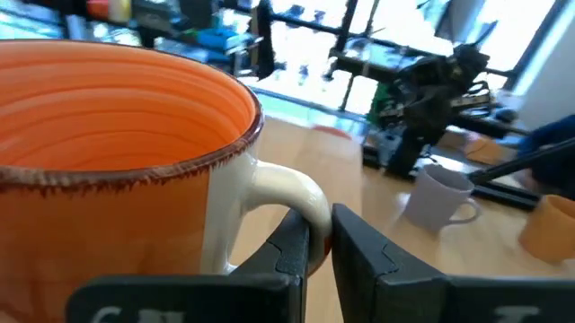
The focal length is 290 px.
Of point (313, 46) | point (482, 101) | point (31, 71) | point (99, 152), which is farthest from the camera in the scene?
point (313, 46)

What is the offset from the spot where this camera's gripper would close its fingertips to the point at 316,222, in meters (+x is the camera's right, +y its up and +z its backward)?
(-0.002, 0.001, 0.020)

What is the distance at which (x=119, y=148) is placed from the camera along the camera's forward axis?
4.89 inches

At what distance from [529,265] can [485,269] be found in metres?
0.111

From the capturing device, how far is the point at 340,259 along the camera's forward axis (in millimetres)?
83

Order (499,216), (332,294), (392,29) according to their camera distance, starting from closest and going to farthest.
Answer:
(332,294)
(499,216)
(392,29)

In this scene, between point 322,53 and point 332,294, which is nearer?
point 332,294

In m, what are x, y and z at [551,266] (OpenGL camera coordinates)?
(0.477, -0.186, -0.526)

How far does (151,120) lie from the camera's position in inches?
4.86

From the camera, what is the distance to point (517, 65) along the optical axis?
10.097 ft

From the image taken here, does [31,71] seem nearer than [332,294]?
Yes

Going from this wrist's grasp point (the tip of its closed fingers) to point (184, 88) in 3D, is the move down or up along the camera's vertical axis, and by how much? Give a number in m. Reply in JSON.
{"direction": "up", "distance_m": 0.050}

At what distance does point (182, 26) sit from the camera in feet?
6.535

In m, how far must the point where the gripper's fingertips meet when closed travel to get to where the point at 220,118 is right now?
0.053

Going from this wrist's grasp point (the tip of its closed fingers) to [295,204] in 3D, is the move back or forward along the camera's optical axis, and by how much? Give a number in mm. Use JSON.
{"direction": "back", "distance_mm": 19}

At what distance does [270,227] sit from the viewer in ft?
0.806

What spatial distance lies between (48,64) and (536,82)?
12.981 ft

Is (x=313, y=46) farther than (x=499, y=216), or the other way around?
(x=313, y=46)

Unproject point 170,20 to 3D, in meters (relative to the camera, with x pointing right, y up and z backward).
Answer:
(-0.808, 0.973, -1.945)

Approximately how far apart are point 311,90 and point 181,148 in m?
3.282

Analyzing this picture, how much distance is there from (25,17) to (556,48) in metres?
5.155

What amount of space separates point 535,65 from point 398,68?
2875mm

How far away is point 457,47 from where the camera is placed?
52.1 cm

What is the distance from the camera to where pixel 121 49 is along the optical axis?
0.109 meters

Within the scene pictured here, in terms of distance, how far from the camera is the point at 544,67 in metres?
2.900

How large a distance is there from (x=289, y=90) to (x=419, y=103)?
2.960m

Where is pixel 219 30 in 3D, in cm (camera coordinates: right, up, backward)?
(-49.3, 94.2, -202.7)
